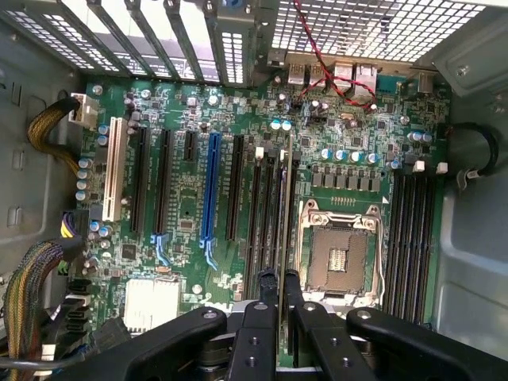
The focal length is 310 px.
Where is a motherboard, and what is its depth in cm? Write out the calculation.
Position in the image: (210, 186)
Edge pixels: (79, 206), (440, 203)
Size in pixels = √((440 − 79)² + (206 − 203)²) = 361 px
Real size ≈ 32.0 cm
Distance from the camera = focal length × real size / size in pixels = 310 × 32.0 / 361 = 27.5 cm
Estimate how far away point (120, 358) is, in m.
0.077
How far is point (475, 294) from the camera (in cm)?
23.4
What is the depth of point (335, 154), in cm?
26.9
